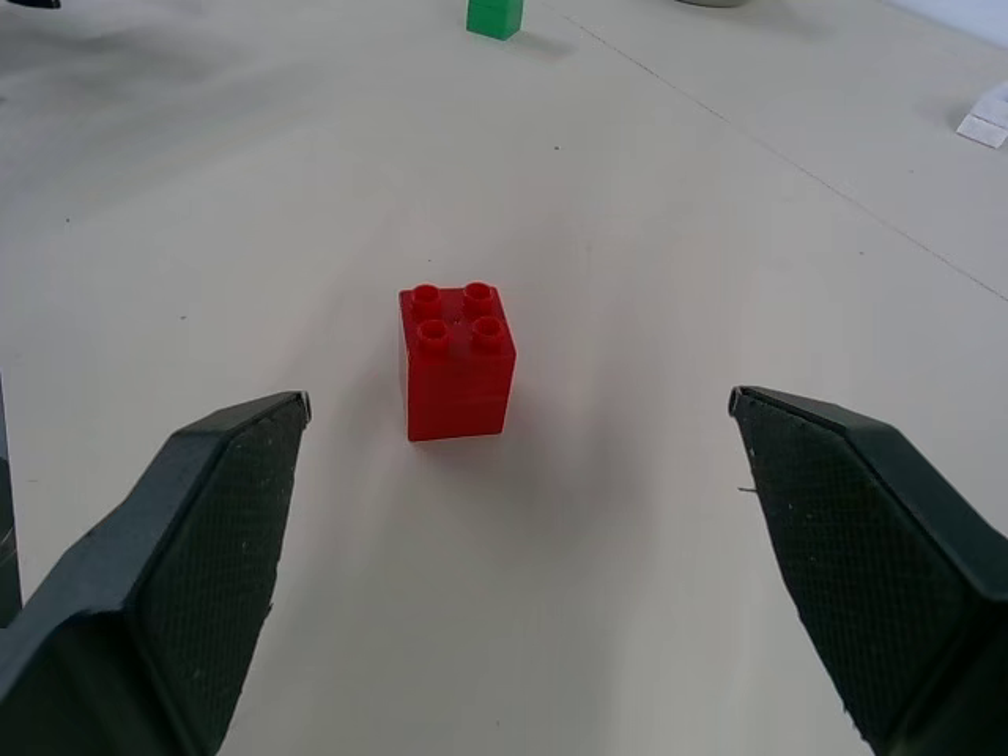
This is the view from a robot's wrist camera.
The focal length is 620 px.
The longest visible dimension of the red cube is 4.7 cm.
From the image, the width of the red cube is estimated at 3.1 cm.
